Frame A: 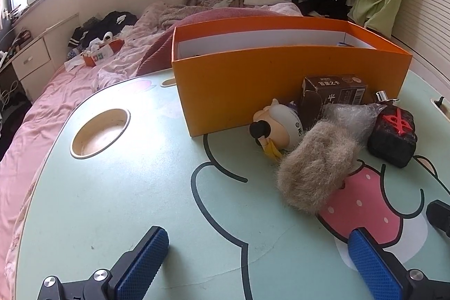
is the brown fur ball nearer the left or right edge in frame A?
right
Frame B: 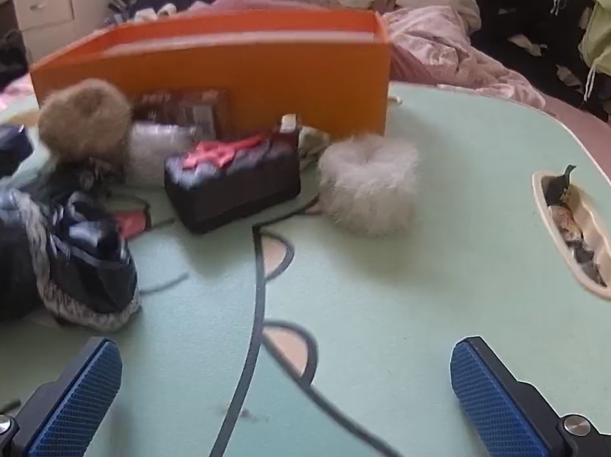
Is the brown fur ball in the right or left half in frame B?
left
